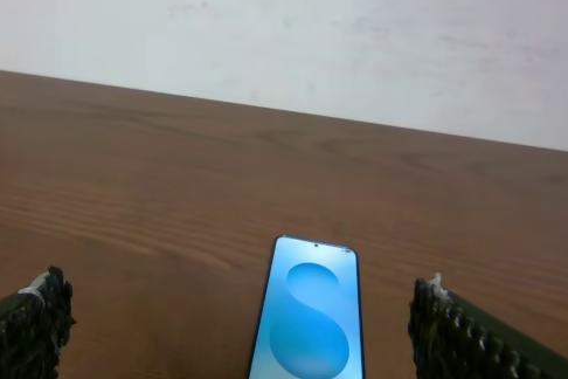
Question: vertical gripper-frame offset to the phone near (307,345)? [inches] Roughly is fine. Answer in a sentence.
Answer: In the wrist camera image, the vertical offset of the phone from the gripper's pointing line is 6 inches down.

Question: How far must you still advance to be level with the phone? [inches] Roughly is fine. Answer in a sentence.
Answer: The fingertips would come level with the phone after a forward move of 4 inches.

Question: need to line the fingers up with the phone, which way, left or right? Answer in a sentence.
Answer: Aligning the TCP with the phone requires a shift to the right.

